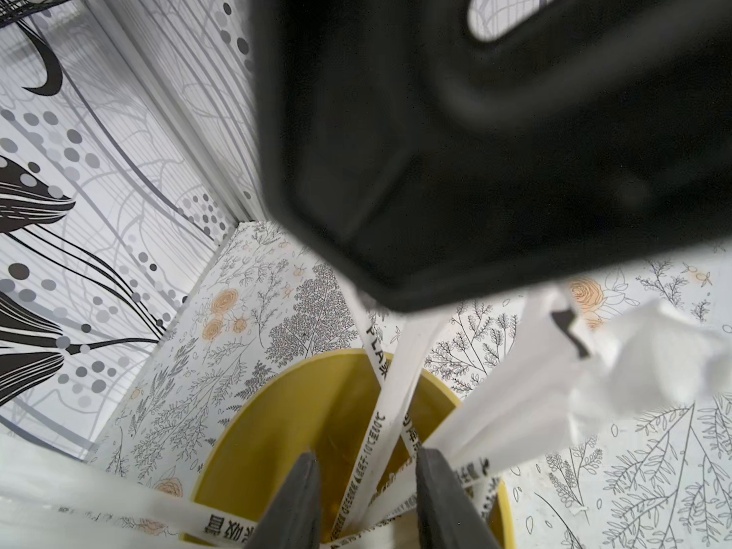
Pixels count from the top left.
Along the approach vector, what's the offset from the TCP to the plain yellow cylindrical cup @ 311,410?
About 5.2 cm.
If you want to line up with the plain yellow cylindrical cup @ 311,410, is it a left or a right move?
Left.
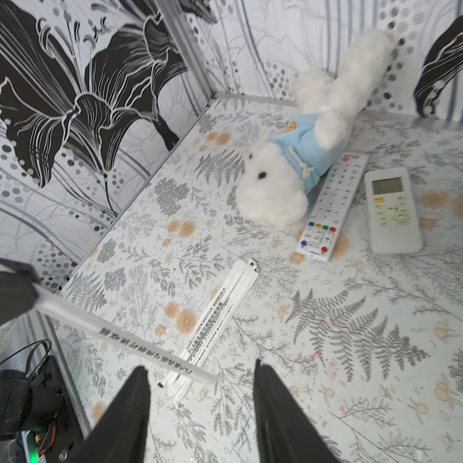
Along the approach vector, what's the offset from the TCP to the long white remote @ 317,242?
About 28.1 cm.
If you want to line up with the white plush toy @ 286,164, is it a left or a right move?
Right.
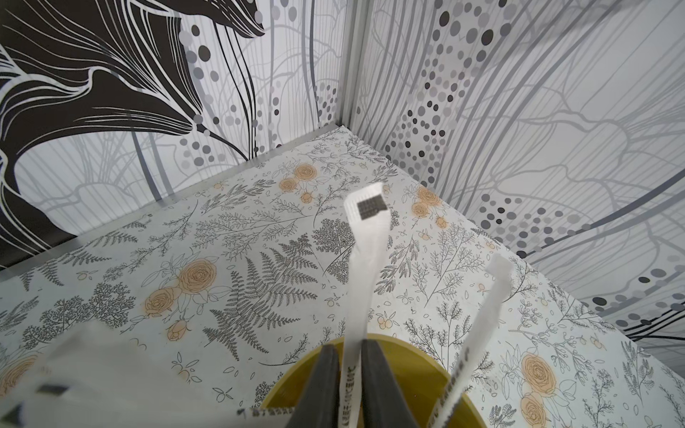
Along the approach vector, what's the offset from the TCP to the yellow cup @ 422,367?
About 1.4 cm.
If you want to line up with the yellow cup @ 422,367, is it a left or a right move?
Right.
